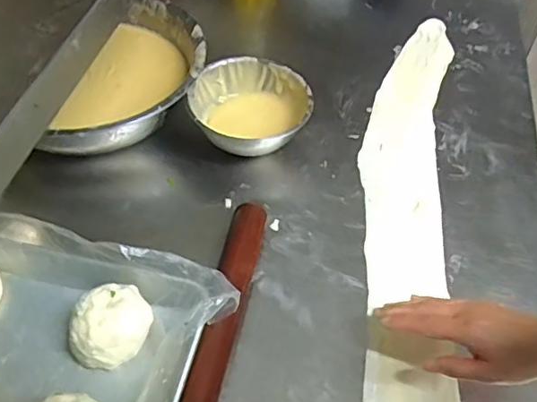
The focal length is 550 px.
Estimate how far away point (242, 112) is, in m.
0.732
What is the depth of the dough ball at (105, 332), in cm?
55.8
